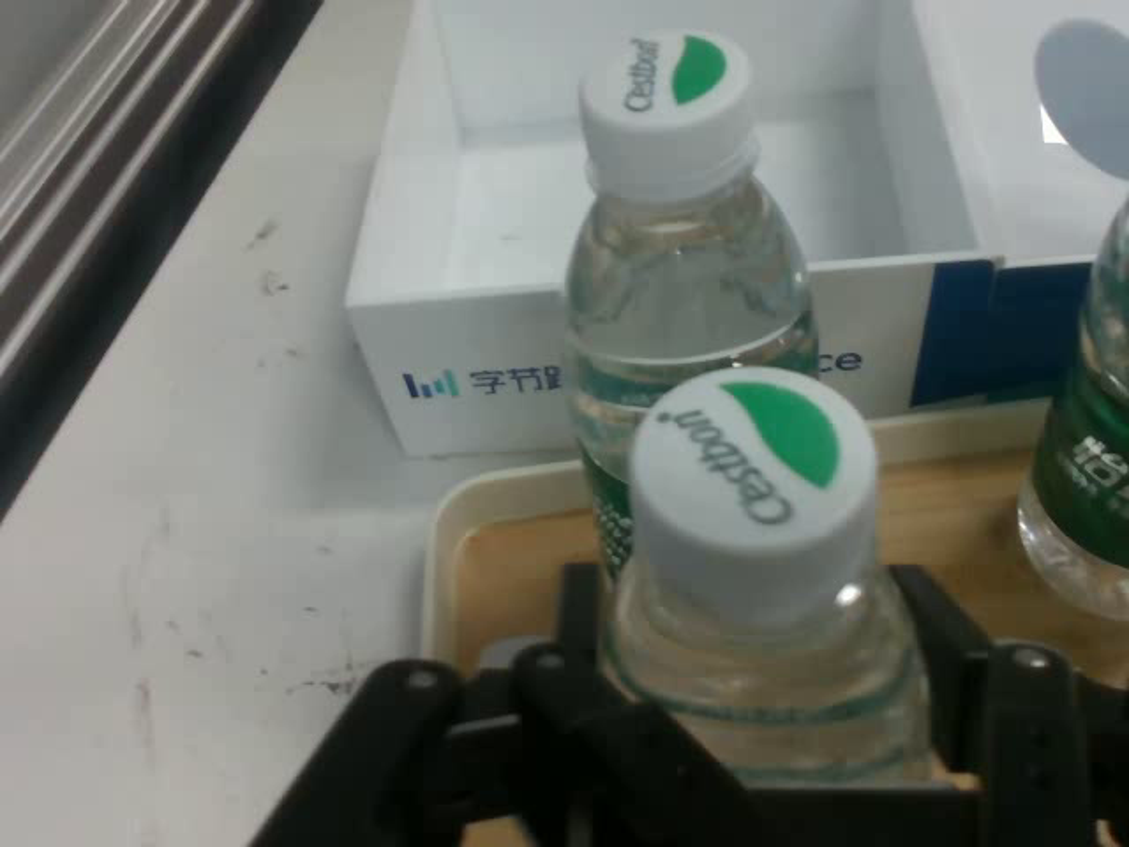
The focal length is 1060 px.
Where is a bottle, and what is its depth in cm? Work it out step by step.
Pixel: (688, 277)
Opposite edges: (568, 317), (807, 277)
Size in pixels = √((807 − 568)² + (317 − 277)²) = 242 px
Actual size ≈ 5.2 cm
Depth = focal length × actual size / size in pixels = 1060 × 5.2 / 242 = 22.8 cm
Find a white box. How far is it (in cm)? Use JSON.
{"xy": [949, 228], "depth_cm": 34.7}
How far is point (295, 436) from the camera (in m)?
0.409
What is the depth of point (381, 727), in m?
0.121
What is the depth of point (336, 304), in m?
0.454
